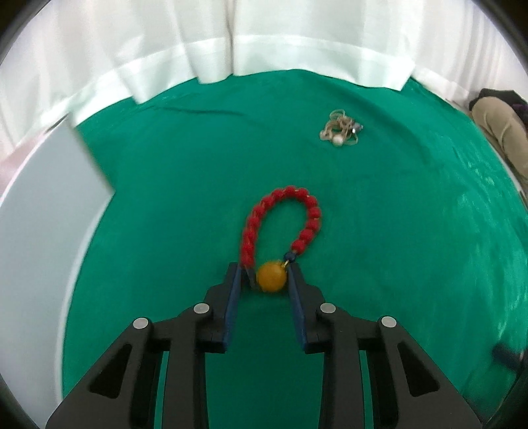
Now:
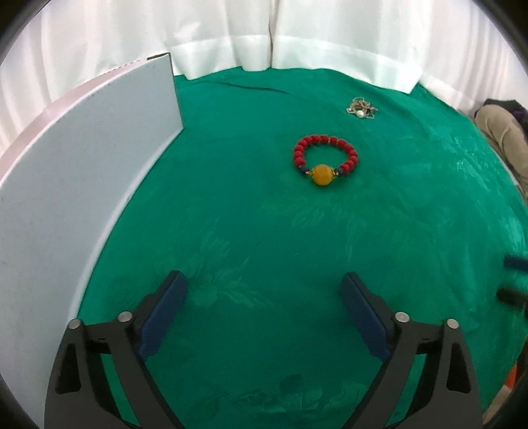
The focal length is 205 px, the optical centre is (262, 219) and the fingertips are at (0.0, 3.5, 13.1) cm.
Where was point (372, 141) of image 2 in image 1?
[350, 191]
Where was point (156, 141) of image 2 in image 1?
[82, 223]
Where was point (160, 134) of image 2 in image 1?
[84, 213]
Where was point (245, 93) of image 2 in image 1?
[194, 122]
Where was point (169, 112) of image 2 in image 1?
[85, 187]
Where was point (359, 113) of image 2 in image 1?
[336, 140]
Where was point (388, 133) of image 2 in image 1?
[374, 168]
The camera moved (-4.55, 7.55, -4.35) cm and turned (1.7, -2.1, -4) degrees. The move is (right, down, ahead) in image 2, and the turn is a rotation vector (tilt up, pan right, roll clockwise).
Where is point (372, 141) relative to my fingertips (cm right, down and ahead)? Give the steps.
Match in image 1: (350, 191)
Lens distortion: too large to triangulate
Depth ≈ 18.5 cm
Right of the camera ≈ 11.9 cm
Down from the camera ≈ -8.3 cm
From the fingertips = (right, down, depth) - fingertips = (11.9, -8.3, 18.5) - (0.0, 3.5, 13.1) = (11.9, -11.8, 5.4) cm
Between the fingers? no
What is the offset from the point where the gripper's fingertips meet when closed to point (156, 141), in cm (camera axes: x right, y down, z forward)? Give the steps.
Match in image 1: (82, 223)
Lens distortion: too large to triangulate
Depth ≈ 16.8 cm
Right of the camera ≈ -10.2 cm
Down from the camera ≈ -7.5 cm
From the fingertips = (right, down, depth) - fingertips = (-10.2, -7.5, 16.8) - (0.0, 3.5, 13.1) = (-10.2, -11.0, 3.7) cm
Between the fingers? no
